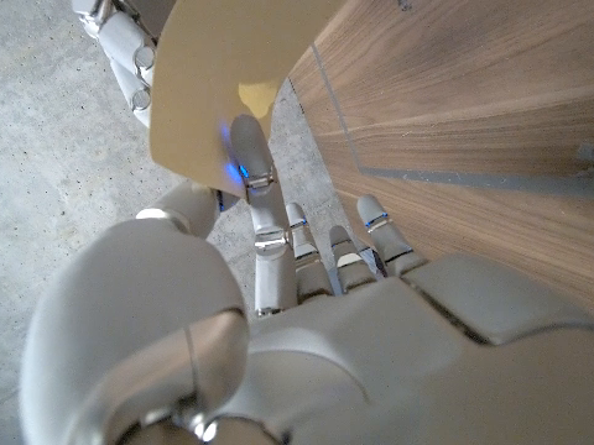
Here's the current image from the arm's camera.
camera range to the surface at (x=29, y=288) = 706 millimeters
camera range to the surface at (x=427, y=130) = 407 millimeters
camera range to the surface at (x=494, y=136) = 323 millimeters
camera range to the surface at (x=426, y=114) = 394 millimeters
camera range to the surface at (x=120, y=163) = 711 millimeters
